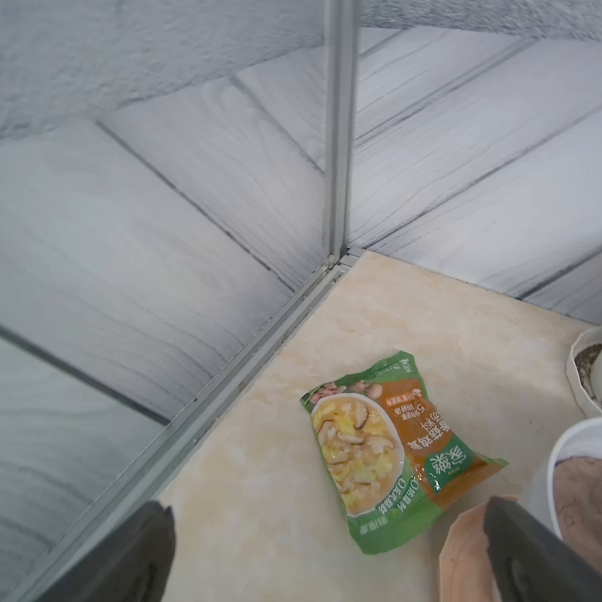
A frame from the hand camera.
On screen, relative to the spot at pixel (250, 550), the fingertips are higher.
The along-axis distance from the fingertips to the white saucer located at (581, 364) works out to 0.244 m.
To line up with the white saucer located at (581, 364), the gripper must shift right.
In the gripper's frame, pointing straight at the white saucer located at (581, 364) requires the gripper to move down.
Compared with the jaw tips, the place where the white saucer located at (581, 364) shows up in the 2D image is higher.
